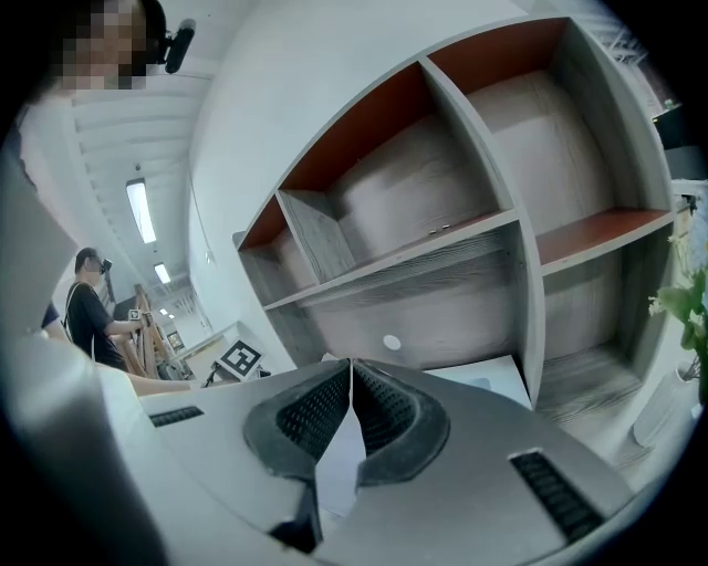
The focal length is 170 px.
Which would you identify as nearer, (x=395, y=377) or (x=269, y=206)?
(x=395, y=377)

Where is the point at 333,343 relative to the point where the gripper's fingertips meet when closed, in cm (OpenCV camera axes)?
(-6.6, 17.0, 46.5)

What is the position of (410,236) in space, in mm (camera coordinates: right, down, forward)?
(112, -88, 313)

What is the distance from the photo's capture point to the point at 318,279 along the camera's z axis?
302 mm

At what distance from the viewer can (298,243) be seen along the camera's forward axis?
298 mm

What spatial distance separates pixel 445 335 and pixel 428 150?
0.38 m

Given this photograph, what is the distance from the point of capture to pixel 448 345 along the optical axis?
0.34 m

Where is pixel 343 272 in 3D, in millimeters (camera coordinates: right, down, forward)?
(-23, -17, 360)

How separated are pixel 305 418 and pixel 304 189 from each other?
0.39 meters

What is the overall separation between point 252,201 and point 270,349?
0.94m

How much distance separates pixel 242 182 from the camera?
0.58 meters

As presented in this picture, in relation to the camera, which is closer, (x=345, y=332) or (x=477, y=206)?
(x=477, y=206)

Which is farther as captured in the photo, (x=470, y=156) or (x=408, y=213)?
(x=408, y=213)

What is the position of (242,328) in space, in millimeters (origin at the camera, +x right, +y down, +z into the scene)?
(-974, 425, 1281)

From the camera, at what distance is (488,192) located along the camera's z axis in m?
0.20

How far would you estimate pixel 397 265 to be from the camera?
0.33 m

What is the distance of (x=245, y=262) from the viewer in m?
0.49

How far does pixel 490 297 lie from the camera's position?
0.867ft

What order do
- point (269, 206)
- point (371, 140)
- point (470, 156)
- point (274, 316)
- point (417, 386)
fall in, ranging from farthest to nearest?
point (274, 316) > point (269, 206) > point (371, 140) > point (470, 156) > point (417, 386)

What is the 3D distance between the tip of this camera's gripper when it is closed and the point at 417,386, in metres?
0.05

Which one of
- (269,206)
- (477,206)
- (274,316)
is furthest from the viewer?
(274,316)

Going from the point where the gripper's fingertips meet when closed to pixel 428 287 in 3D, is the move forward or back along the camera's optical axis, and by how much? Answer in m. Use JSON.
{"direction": "forward", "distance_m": 0.221}

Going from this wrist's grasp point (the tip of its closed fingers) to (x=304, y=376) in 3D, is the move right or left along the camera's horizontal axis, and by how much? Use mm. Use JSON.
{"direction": "left", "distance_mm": 18}

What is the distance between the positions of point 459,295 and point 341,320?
336 mm

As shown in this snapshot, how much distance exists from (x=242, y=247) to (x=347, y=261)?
13.84 inches

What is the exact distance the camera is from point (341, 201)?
36.8 cm

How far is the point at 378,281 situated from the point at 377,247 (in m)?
0.08
